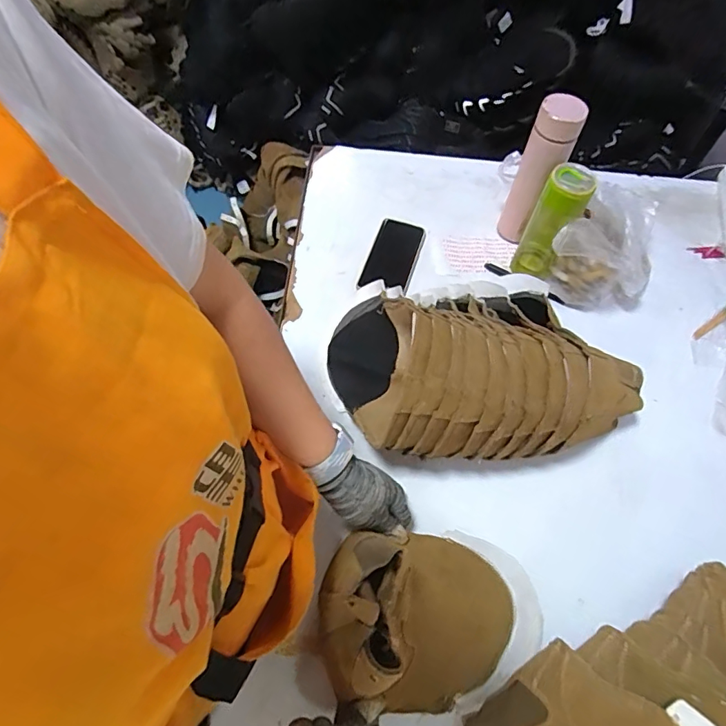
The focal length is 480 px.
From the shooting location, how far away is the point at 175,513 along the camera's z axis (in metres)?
0.263

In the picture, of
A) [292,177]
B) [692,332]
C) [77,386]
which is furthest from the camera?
[292,177]

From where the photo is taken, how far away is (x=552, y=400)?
547mm

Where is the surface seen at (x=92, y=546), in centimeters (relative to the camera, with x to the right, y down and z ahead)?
(-11.9, 8.1, 21.4)

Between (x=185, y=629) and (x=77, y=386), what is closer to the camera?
(x=77, y=386)

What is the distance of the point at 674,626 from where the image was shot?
17.91 inches

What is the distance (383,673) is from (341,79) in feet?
5.652

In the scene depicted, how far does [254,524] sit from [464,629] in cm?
26.9

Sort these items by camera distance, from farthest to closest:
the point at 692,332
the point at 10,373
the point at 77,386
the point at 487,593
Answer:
1. the point at 692,332
2. the point at 487,593
3. the point at 77,386
4. the point at 10,373

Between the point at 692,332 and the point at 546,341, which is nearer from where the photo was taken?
the point at 546,341

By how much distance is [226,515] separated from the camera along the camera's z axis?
328 mm

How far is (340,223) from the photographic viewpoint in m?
0.872

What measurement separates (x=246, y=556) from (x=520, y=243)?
0.702m

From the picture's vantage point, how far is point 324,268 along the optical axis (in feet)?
2.667

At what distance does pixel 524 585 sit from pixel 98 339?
0.547 meters

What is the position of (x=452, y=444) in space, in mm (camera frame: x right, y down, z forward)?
(106, 95, 557)

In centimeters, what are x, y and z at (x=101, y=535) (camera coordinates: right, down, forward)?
(-11.7, 7.8, 21.8)

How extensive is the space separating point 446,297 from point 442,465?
0.227 meters

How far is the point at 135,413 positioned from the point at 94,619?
9.2 cm

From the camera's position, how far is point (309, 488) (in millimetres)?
478

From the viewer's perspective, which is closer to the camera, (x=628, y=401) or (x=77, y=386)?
(x=77, y=386)

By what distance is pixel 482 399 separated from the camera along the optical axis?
0.525 m

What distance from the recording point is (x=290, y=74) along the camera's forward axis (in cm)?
160.7
